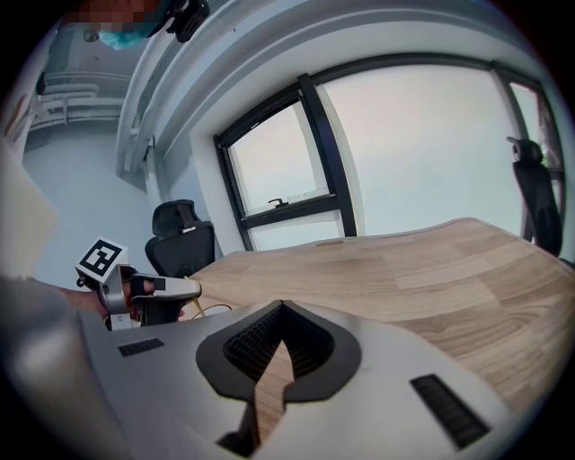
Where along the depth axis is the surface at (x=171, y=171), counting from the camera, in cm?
110

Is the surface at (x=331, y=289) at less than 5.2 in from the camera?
No.

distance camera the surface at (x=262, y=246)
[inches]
49

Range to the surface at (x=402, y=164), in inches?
24

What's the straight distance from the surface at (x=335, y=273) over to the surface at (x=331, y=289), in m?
0.07

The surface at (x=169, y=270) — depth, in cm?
60

